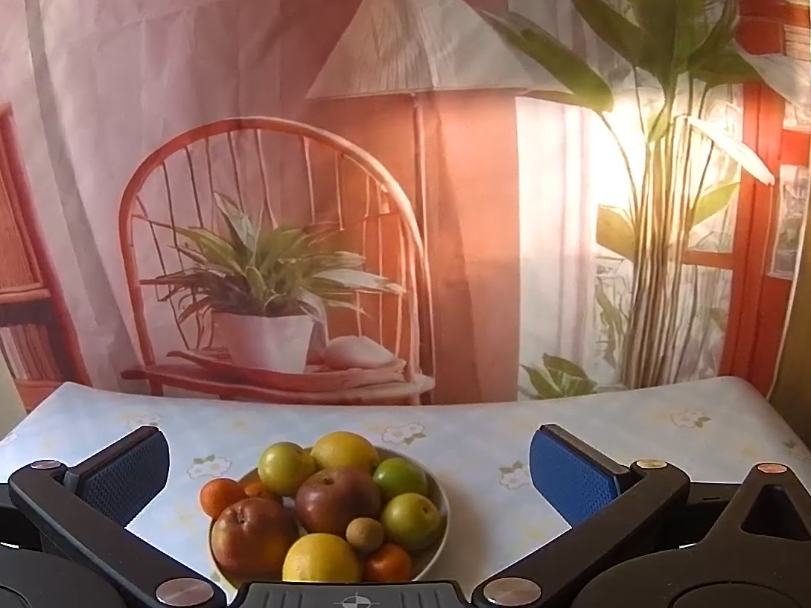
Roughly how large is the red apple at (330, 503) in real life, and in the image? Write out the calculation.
Actual size ≈ 6.4 cm
Endpoints: (300, 521), (373, 480)
Size in the image = √((373 - 300)² + (521 - 480)²) = 84 px
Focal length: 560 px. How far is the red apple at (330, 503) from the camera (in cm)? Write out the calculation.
Distance = focal length · actual size / size in the image = 560 · 6.4 / 84 = 42.7 cm
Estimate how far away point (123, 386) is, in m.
0.81
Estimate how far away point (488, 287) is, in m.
0.65
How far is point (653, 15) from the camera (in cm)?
47.7
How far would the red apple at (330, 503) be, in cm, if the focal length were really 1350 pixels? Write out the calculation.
Distance = focal length · actual size / size in the image = 1350 · 6.4 / 84 = 102.9 cm
